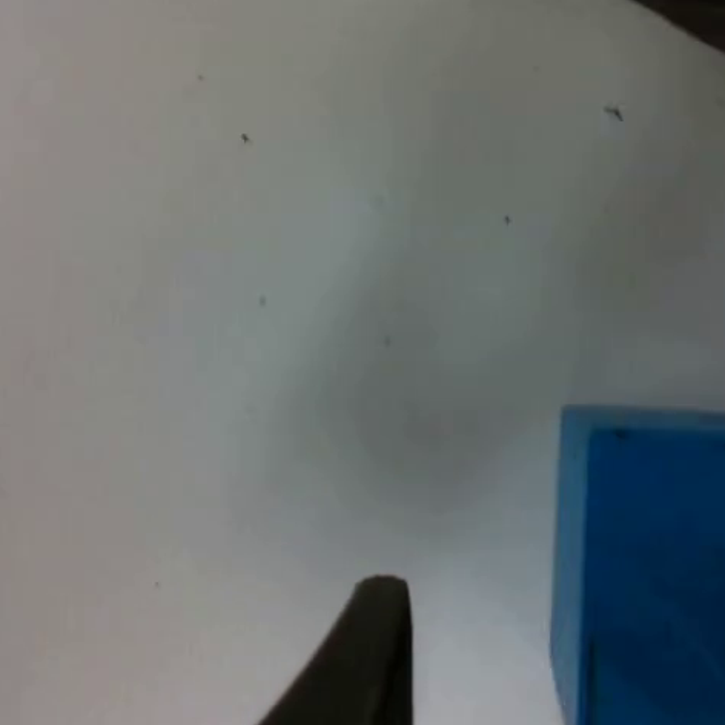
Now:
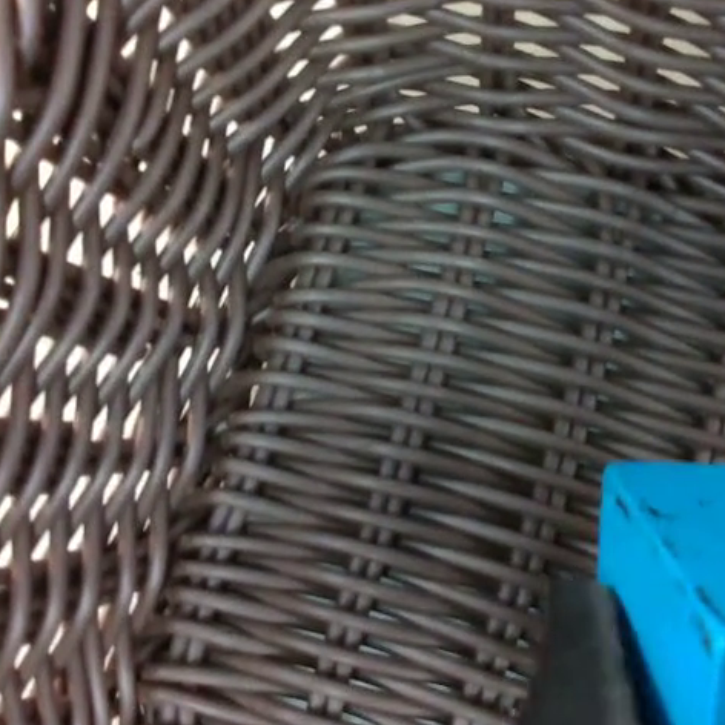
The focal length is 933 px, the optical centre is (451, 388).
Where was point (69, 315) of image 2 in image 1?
out of view
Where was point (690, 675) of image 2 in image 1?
moved
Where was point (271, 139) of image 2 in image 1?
out of view
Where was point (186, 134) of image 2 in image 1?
out of view
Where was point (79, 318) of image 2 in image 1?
out of view
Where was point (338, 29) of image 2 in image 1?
out of view
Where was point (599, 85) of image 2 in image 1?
out of view
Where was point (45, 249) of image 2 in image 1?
out of view
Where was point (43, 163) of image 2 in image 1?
out of view
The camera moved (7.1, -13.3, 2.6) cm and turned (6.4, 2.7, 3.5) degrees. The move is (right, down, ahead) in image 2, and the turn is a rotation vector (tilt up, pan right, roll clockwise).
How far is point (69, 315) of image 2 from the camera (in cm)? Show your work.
Same point in image 1: out of view, so can't triangulate
Depth ≈ 13.4 cm
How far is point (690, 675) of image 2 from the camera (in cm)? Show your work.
Same point in image 1: it moved, so can't triangulate
Depth ≈ 8.3 cm
